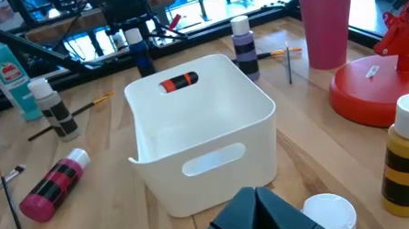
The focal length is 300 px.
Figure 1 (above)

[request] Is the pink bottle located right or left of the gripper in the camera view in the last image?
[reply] Right
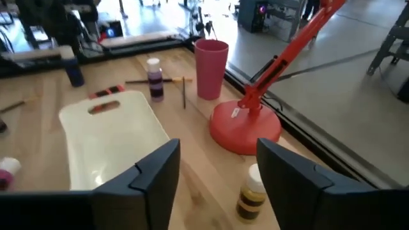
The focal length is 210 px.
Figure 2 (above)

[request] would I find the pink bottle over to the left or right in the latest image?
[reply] Left
